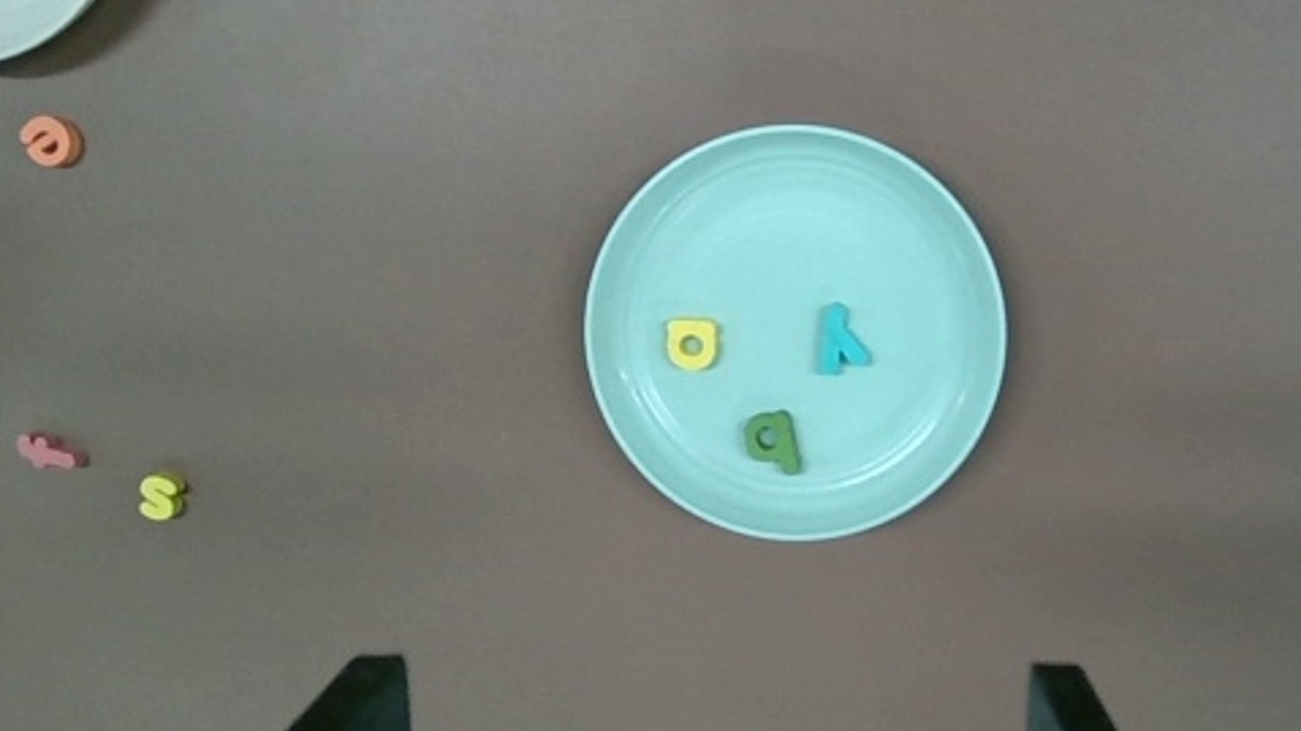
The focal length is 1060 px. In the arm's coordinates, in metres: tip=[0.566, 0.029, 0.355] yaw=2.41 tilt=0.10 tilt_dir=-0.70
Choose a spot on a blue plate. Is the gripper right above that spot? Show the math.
Blue plate: at (848, 286)
Going straight down, the gripper lands at: (842, 341)
Gap right in the picture ≈ 0.004 m
Gap up in the picture ≈ 0.026 m
Picture right, in the arm's axes = (cos(yaw), sin(yaw)) = (cos(2.41), sin(2.41)) = (-0.744, 0.668)
Picture up, in the arm's axes = (-sin(yaw), cos(yaw)) = (-0.668, -0.744)
Move = gap right × picture right + gap up × picture up = 0.004 × (-0.744, 0.668) + 0.026 × (-0.668, -0.744) = (-0.020, -0.017) m
Target = tip + move = (0.566, 0.029) + (-0.020, -0.017) = (0.546, 0.012) m
Length of the move = √((-0.020)² + (-0.017)²) = 0.026 m
Lined up (within 0.02 m)? 0.026 ≥ 0.02, so no
